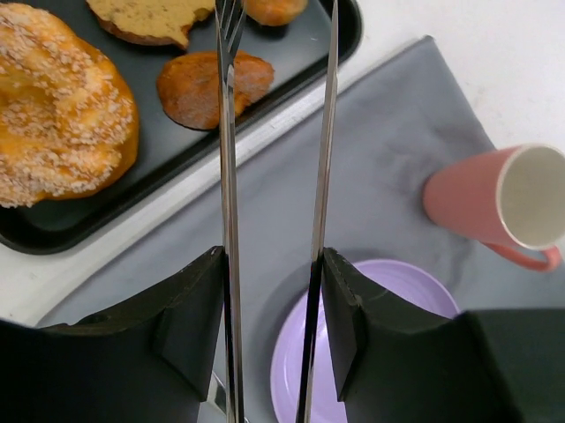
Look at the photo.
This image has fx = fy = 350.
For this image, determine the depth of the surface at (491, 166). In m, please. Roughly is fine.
~0.27 metres
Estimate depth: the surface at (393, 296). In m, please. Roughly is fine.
~0.09 metres
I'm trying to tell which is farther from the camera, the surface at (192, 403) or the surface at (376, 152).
the surface at (376, 152)
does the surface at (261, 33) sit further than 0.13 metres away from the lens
yes
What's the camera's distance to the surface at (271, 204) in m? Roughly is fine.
~0.31 metres
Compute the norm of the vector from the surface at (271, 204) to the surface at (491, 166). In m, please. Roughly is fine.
~0.18 metres
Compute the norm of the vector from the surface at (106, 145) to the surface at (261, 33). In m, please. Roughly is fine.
~0.17 metres
